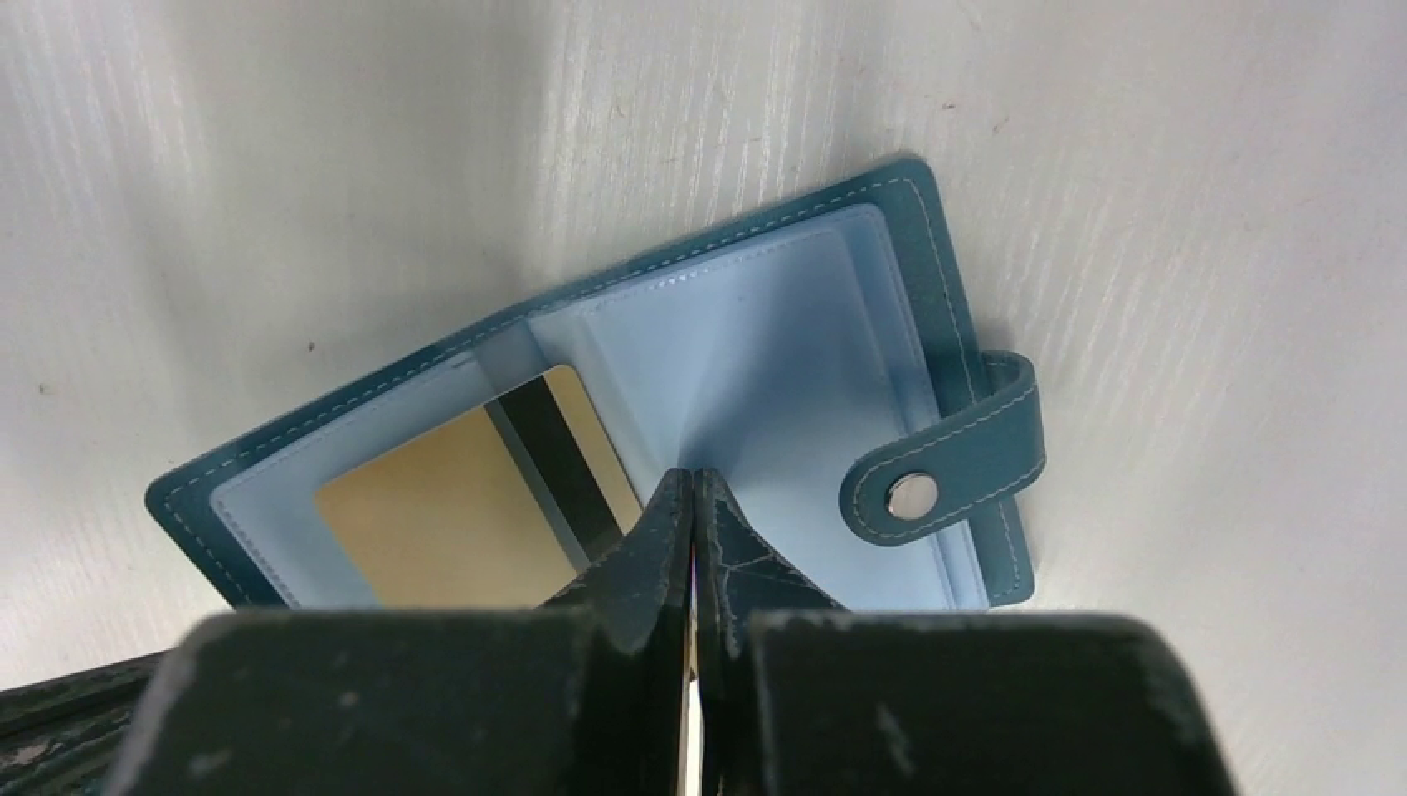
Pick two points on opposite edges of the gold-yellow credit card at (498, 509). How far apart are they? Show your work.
Physical size ≈ 5.3 cm
Edge pixels: (364, 577), (615, 451)
Size in pixels = √((615 − 364)² + (577 − 451)²) = 281 px
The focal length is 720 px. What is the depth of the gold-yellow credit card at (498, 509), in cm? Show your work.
Distance = focal length × physical size ÷ size in pixels = 720 × 5.3 ÷ 281 = 13.6 cm
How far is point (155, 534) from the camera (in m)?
0.182
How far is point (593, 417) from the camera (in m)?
0.142
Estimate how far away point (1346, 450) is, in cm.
14.4
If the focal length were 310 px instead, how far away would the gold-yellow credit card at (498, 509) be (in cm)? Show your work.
Distance = focal length × physical size ÷ size in pixels = 310 × 5.3 ÷ 281 = 5.8 cm
